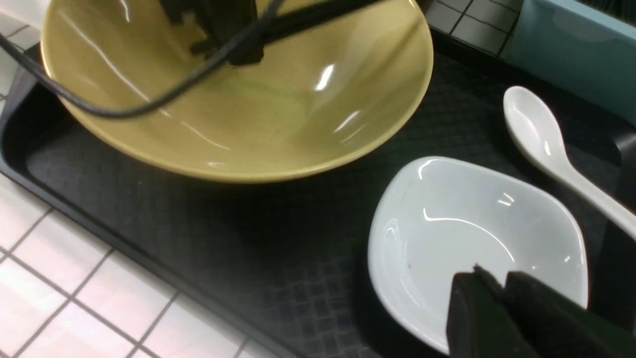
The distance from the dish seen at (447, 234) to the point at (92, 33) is 254 mm.
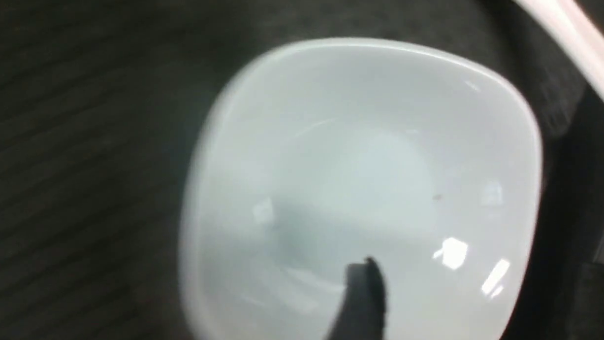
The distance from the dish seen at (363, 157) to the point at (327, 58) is 48 mm.
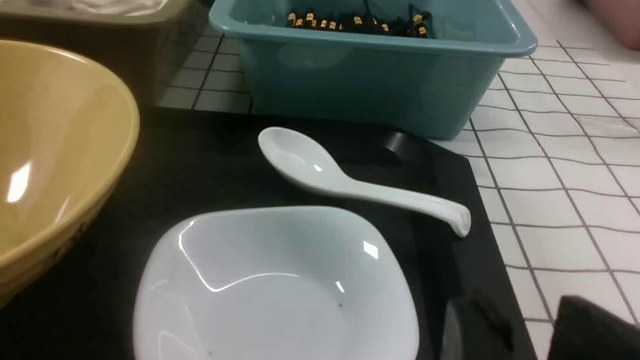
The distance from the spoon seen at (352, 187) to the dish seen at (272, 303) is 99 mm.
